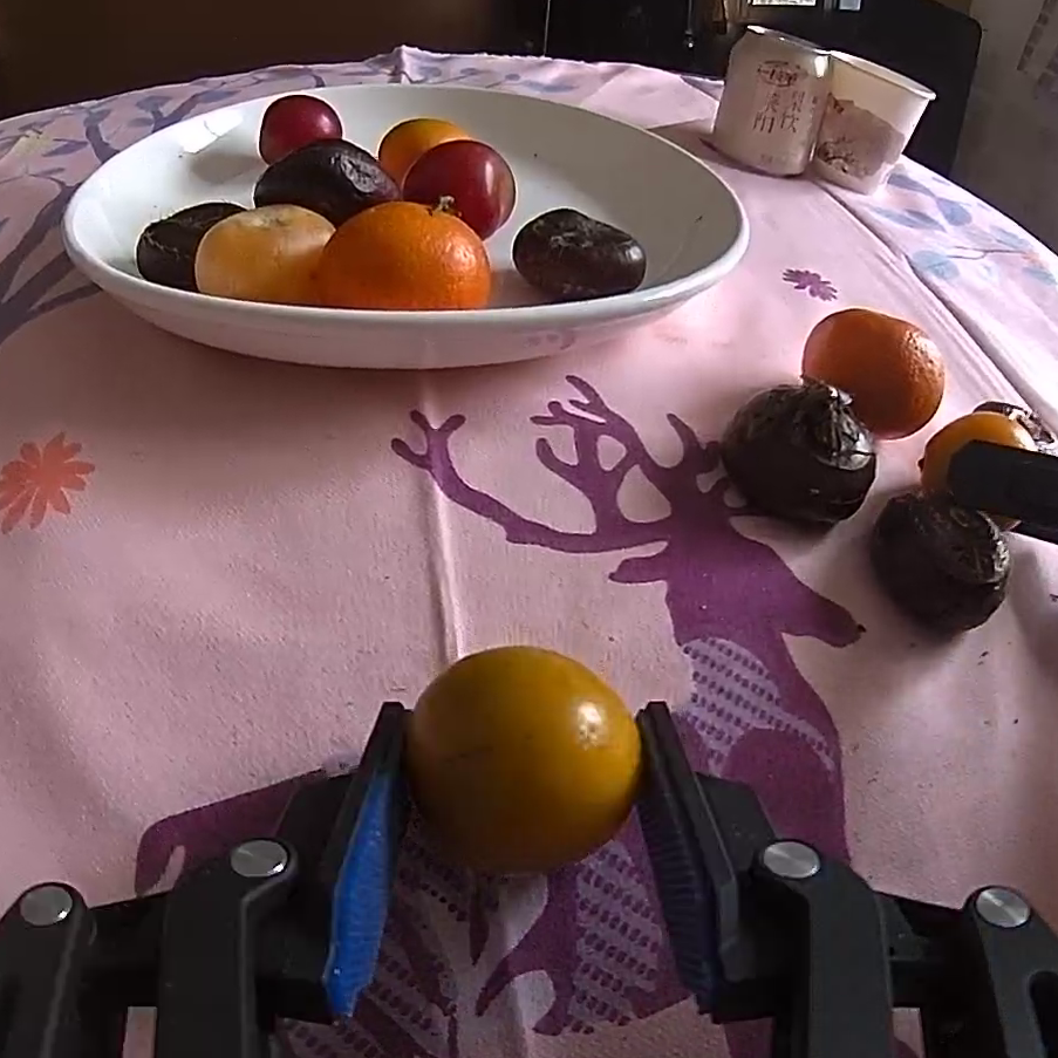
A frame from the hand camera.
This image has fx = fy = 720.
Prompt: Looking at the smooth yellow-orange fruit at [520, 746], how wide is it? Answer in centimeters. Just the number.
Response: 3.5

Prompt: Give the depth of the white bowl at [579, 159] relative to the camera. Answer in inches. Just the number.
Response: 12.3

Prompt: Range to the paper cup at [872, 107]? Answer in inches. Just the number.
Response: 13.5

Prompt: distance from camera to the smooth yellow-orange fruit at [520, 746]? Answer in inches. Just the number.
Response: 3.9

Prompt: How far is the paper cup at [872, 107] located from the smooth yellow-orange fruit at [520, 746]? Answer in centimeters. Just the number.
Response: 44.1

